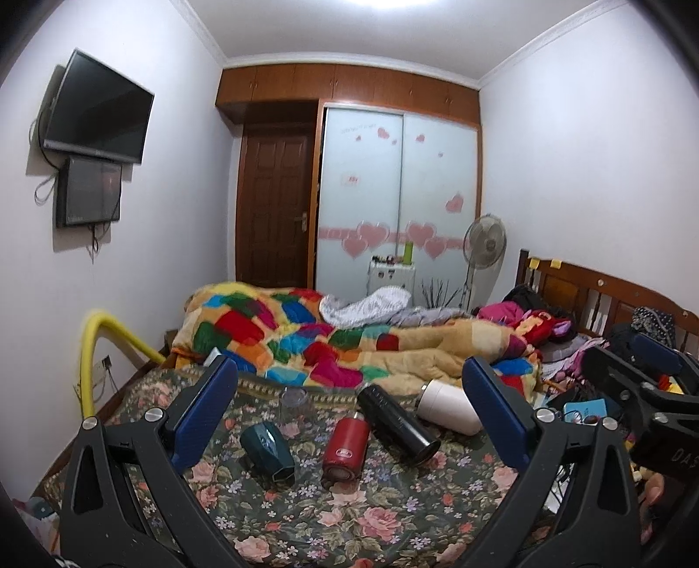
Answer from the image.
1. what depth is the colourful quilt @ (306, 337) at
About 0.988 m
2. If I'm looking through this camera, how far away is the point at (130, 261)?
About 1.143 m
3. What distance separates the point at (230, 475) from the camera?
About 0.316 m
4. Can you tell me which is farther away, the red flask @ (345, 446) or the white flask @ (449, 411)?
The white flask
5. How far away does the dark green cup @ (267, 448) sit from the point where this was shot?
About 0.332 m
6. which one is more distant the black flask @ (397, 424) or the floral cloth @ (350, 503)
The black flask
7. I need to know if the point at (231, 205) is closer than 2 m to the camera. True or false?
False
